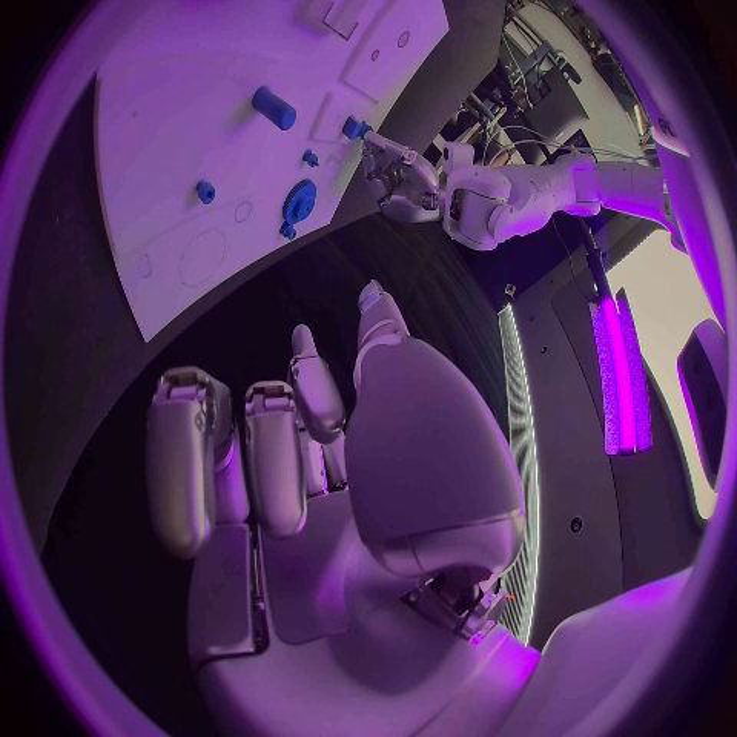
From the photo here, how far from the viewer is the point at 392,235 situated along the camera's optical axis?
1.265m

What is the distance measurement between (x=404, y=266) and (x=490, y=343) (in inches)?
46.37

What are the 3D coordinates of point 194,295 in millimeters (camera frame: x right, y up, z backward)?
(-210, 72, -199)

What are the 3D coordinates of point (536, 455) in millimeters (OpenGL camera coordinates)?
(1187, -477, -1069)

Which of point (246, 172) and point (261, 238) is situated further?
point (261, 238)

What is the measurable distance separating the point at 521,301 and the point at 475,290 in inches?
27.72

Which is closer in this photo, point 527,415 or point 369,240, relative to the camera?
point 369,240

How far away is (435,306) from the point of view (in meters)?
1.248

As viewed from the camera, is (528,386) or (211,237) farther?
(528,386)

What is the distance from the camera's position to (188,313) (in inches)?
8.51

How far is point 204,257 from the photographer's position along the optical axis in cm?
17.9

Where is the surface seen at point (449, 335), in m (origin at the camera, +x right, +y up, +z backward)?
(0.541, 0.166, -1.228)

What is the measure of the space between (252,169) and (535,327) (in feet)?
7.957

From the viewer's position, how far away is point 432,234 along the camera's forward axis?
1902mm

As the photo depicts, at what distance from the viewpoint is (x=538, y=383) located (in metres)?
1.345

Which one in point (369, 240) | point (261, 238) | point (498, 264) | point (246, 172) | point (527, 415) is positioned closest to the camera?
point (246, 172)

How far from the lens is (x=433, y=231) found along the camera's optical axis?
6.563 ft

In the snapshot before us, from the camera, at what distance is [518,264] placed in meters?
2.025

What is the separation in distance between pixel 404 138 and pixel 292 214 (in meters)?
0.340

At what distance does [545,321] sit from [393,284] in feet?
5.774

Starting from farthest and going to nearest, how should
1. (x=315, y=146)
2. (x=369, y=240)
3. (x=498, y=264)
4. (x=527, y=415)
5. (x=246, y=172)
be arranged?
(x=498, y=264), (x=527, y=415), (x=369, y=240), (x=315, y=146), (x=246, y=172)

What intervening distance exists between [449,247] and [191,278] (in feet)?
8.149

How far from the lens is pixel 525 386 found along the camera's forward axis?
1.454 metres
